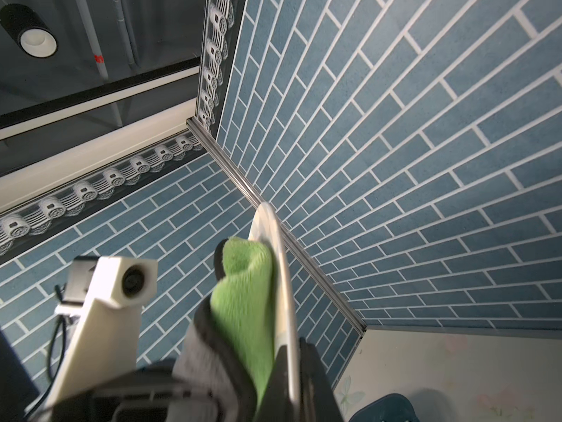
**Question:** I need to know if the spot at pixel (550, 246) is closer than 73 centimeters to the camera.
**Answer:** Yes.

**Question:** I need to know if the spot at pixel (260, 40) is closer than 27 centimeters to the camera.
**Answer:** No.

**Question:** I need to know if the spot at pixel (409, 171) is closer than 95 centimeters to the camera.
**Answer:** Yes.

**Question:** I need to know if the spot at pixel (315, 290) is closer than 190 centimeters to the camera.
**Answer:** Yes.

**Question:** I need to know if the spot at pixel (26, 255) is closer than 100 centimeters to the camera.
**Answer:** Yes.

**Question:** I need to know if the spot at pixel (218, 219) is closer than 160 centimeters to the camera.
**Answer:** Yes.

